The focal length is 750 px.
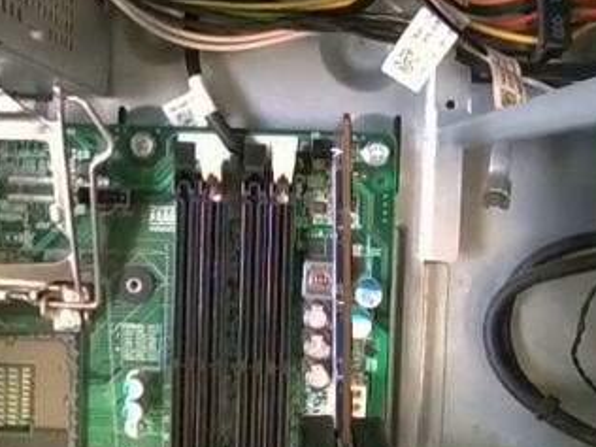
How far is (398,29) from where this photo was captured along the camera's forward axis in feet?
0.745

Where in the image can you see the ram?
[344, 259]

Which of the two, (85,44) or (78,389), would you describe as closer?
(85,44)

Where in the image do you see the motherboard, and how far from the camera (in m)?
(27,372), 0.234 m

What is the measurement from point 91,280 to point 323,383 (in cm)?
7.9

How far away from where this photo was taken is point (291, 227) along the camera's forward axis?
22.8 centimetres

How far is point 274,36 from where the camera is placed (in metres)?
0.235

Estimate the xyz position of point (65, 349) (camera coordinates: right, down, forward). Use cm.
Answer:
(-7.2, 3.9, 23.1)

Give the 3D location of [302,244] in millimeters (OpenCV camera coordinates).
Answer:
(1, 6, 232)

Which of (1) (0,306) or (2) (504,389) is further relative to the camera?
(2) (504,389)

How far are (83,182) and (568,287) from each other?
0.162m

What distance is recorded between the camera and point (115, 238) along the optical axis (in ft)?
0.763

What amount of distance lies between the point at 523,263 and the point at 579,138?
4.6 centimetres

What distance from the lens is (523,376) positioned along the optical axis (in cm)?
24.6

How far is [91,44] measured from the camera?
0.706 feet

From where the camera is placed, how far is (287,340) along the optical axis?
22.9cm

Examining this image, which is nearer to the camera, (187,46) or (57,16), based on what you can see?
(57,16)

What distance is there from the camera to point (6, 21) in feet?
0.494

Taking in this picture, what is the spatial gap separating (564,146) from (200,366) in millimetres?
139
